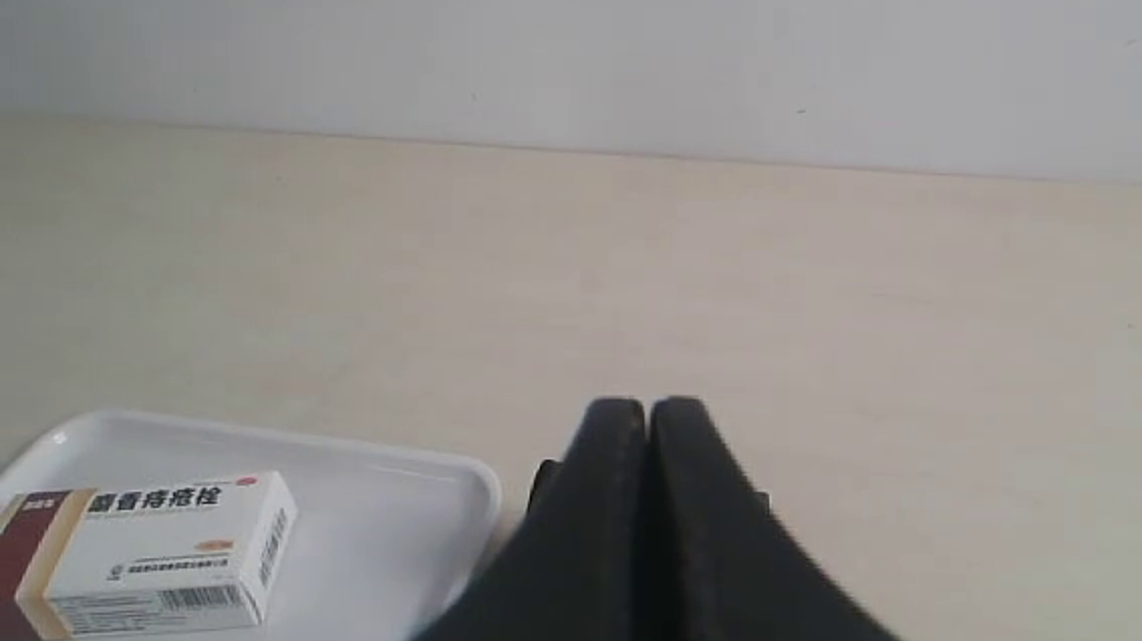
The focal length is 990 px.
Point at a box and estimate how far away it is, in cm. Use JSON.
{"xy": [152, 555], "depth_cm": 42.3}
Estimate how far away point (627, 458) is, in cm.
9.9
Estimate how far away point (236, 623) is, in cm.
42.5
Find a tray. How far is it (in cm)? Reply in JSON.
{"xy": [393, 525], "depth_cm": 46.5}
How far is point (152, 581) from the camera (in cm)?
41.2
